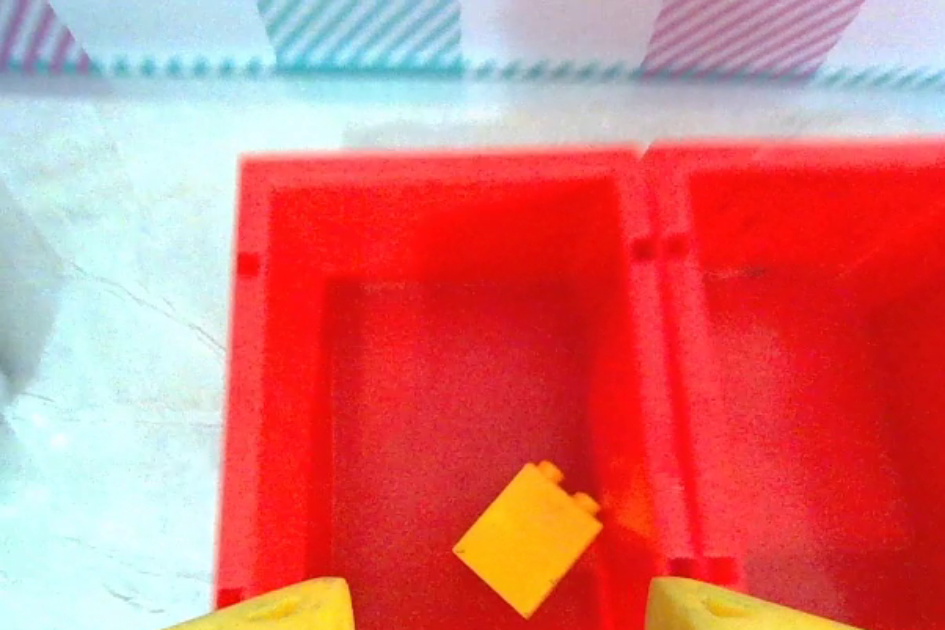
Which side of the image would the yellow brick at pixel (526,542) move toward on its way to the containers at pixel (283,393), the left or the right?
left
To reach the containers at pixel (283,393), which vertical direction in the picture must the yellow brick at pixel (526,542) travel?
up
